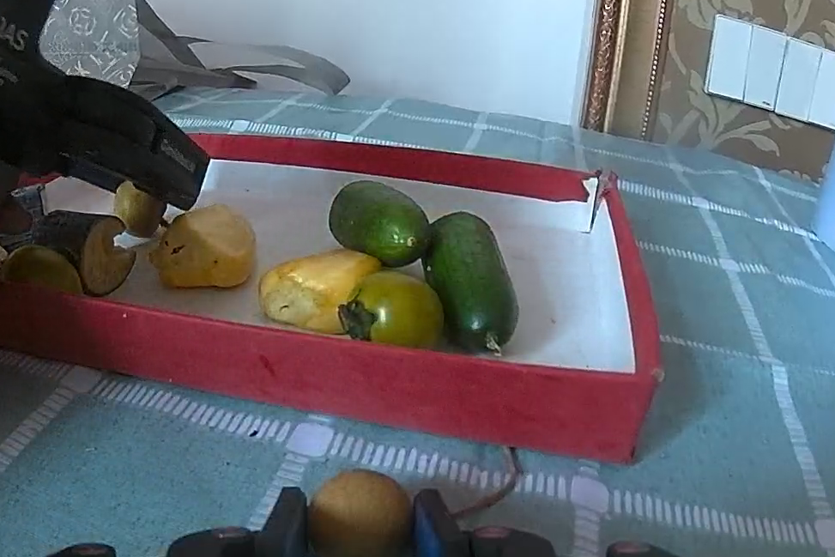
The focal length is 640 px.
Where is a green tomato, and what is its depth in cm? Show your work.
Pixel: (394, 306)
Opposite edges: (348, 301), (443, 314)
Span in the image = sqrt((443 - 348)^2 + (314 - 301)^2) = 96 px
Real span: about 3.3 cm
Depth = focal length * real span / span in the image = 640 * 3.3 / 96 = 22.0 cm
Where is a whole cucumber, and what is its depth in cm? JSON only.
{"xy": [375, 217], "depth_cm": 25.7}
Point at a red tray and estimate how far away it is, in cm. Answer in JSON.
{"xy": [547, 403], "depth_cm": 18.4}
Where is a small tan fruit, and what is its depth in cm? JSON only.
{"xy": [360, 511], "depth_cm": 13.5}
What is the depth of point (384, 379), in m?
0.192
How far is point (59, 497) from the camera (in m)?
0.174
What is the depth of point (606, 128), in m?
0.623
